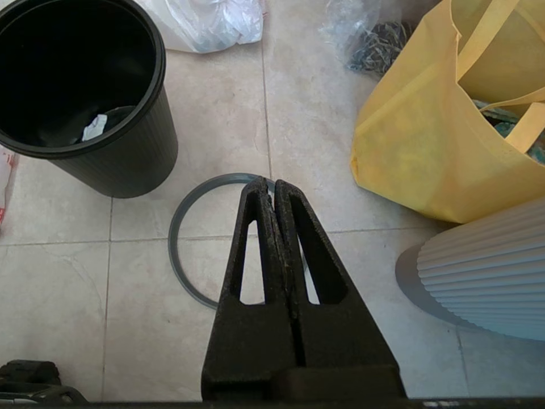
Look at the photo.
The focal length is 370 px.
depth from camera for the spot at pixel x=212, y=292
Give it in m.
=> 0.641 m
please estimate depth for the spot at pixel x=427, y=196
Give it in m.
=> 0.590 m
I'm checking: the spot at pixel x=400, y=94 further than 0.8 m from the camera? (yes/no)
=> no
How far off is the spot at pixel x=473, y=23 from whoever took this picture, in m?
=> 0.458 m
How far away from the viewer does the spot at pixel x=244, y=114 sit, in m?
=> 0.734 m
Please report the distance between the lens and the spot at pixel x=25, y=374. Give it in m.
=> 0.480 m
